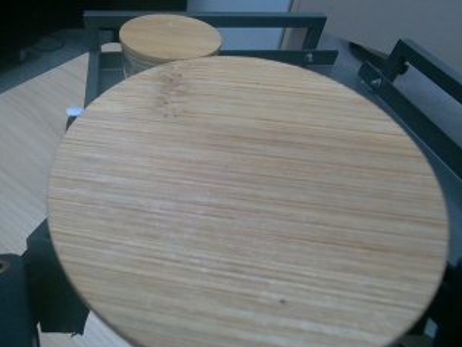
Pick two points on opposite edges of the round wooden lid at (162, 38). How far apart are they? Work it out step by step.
Actual size ≈ 5.8 cm
Endpoints: (119, 38), (219, 38)
Size in the image = 219 - 119 = 100 px
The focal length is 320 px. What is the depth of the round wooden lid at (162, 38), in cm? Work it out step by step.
Depth = focal length * actual size / size in the image = 320 * 5.8 / 100 = 18.6 cm
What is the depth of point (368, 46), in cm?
140.8
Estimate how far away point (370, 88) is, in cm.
31.2
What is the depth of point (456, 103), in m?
1.702
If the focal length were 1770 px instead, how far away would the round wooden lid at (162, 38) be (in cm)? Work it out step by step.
Depth = focal length * actual size / size in the image = 1770 * 5.8 / 100 = 102.7 cm
